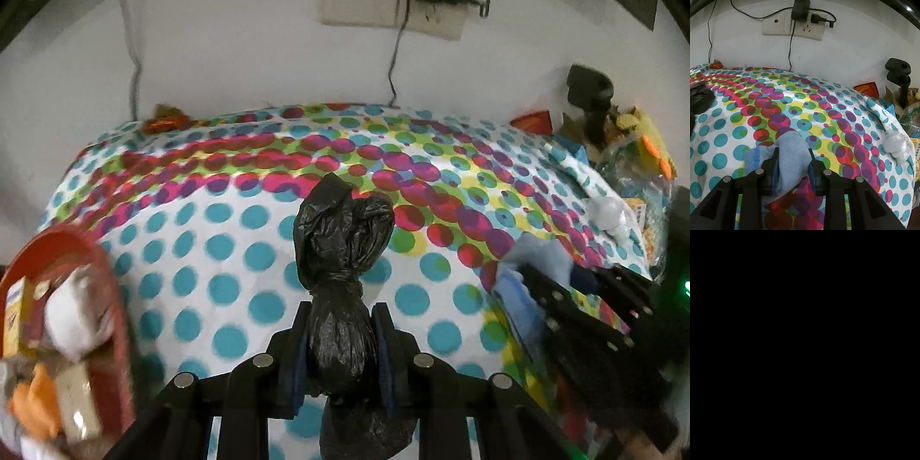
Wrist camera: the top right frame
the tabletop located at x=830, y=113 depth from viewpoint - 205 millimetres.
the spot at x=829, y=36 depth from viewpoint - 228 millimetres.
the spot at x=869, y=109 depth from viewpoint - 237 millimetres.
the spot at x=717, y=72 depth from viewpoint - 272 millimetres.
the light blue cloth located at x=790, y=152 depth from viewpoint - 89 millimetres.
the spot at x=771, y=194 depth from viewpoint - 57 millimetres.
